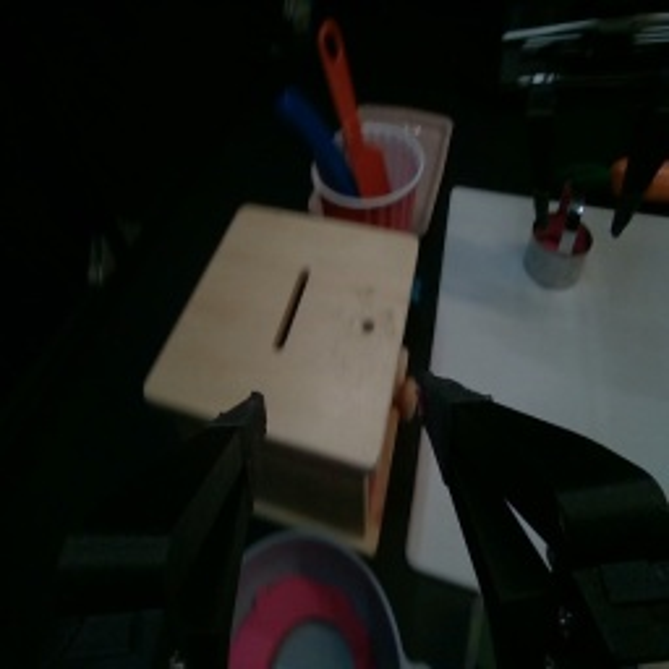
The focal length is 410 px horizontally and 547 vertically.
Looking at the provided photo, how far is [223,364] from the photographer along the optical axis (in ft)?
0.808

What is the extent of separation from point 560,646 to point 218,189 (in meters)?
0.510

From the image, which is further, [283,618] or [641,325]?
[641,325]

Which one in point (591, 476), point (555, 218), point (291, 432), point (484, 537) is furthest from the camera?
point (555, 218)

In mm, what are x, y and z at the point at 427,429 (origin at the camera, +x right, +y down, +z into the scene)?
(31, 23, 141)

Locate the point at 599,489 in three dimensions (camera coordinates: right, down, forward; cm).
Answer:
(4.8, 2.1, 7.4)

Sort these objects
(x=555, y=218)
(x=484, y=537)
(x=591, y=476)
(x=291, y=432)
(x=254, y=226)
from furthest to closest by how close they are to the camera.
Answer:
1. (x=555, y=218)
2. (x=254, y=226)
3. (x=291, y=432)
4. (x=484, y=537)
5. (x=591, y=476)

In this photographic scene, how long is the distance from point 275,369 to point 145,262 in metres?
0.284

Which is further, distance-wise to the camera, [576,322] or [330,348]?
[576,322]

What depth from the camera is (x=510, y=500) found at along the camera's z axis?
0.293 feet

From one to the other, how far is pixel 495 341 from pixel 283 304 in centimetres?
19.6

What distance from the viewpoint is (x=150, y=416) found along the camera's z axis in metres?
0.357

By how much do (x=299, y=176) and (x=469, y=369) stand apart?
287 millimetres

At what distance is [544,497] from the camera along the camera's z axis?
7.6 centimetres

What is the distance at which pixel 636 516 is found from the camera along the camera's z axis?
7.3 centimetres

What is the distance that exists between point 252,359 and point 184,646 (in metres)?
0.177

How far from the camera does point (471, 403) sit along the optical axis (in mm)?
113

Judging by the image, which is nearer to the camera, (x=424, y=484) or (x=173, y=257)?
(x=424, y=484)

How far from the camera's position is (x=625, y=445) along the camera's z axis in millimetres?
310

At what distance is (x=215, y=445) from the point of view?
0.102 metres

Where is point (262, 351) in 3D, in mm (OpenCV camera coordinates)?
(-46, 5, 251)

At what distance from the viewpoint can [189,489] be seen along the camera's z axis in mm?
84

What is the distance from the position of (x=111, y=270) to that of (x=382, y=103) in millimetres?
396
